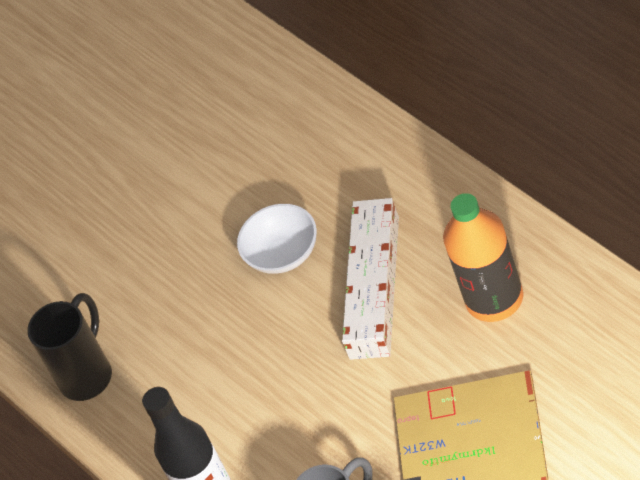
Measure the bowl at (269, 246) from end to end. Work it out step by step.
Real size ≈ 9.2 cm
Endpoints: (250, 265), (305, 211)
Size in pixels = √((305 − 250)² + (265 − 211)²) = 77 px
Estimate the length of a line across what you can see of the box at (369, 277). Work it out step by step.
Real size ≈ 5.5 cm
Endpoints: (347, 277), (394, 279)
Size in pixels = √((394 − 347)² + (279 − 277)²) = 47 px
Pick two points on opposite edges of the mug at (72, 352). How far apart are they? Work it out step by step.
Real size ≈ 12.5 cm
Endpoints: (56, 302), (88, 399)
Size in pixels = √((88 − 56)² + (399 − 302)²) = 102 px
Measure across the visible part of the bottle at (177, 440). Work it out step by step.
Real size ≈ 5.9 cm
Endpoints: (154, 453), (202, 427)
Size in pixels = √((202 − 154)² + (453 − 427)²) = 55 px
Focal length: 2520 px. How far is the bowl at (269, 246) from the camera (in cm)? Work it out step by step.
Depth = focal length × real size ÷ size in pixels = 2520 × 9.2 ÷ 77 = 301.1 cm
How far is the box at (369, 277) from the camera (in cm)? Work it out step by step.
Depth = focal length × real size ÷ size in pixels = 2520 × 5.5 ÷ 47 = 294.9 cm
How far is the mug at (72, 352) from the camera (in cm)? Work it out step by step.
Depth = focal length × real size ÷ size in pixels = 2520 × 12.5 ÷ 102 = 308.8 cm
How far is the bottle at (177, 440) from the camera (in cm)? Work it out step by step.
Depth = focal length × real size ÷ size in pixels = 2520 × 5.9 ÷ 55 = 270.3 cm
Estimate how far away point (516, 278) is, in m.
2.850
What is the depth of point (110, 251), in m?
3.069
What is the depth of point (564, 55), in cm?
388.6
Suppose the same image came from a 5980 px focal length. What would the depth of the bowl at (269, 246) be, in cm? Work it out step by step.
Depth = focal length × real size ÷ size in pixels = 5980 × 9.2 ÷ 77 = 714.5 cm
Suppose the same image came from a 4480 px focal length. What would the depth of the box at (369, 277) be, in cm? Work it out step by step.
Depth = focal length × real size ÷ size in pixels = 4480 × 5.5 ÷ 47 = 524.3 cm
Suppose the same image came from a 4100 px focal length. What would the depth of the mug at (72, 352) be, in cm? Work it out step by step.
Depth = focal length × real size ÷ size in pixels = 4100 × 12.5 ÷ 102 = 502.5 cm
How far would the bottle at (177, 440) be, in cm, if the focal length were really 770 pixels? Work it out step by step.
Depth = focal length × real size ÷ size in pixels = 770 × 5.9 ÷ 55 = 82.6 cm
